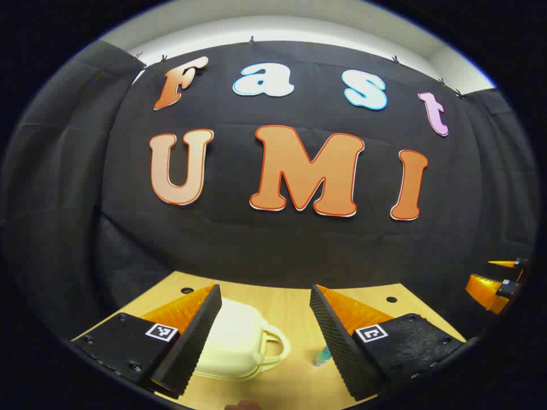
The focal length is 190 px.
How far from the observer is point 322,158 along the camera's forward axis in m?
0.604

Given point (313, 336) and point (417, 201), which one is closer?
point (313, 336)

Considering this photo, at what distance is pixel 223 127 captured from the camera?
602 mm

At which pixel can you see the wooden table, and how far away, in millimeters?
(297, 307), 645 millimeters

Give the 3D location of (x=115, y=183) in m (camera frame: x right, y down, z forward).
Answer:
(-0.739, -0.121, 0.616)

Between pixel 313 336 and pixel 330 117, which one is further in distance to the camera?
pixel 330 117

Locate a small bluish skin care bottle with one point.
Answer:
[323,356]

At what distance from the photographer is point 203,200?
64.4 centimetres

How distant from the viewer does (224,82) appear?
0.574 metres

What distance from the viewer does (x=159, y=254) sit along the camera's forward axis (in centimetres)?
69.1

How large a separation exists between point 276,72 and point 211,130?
1.268 feet

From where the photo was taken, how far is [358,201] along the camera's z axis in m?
0.627

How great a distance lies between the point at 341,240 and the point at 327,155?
0.364 m

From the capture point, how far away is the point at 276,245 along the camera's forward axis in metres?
0.672

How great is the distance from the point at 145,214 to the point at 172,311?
74.1 cm

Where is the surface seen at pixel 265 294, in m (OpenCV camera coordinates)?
(-0.031, 0.455, 0.725)

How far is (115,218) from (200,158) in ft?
1.814

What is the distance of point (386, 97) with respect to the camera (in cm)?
53.9

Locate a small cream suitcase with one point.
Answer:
[240, 341]
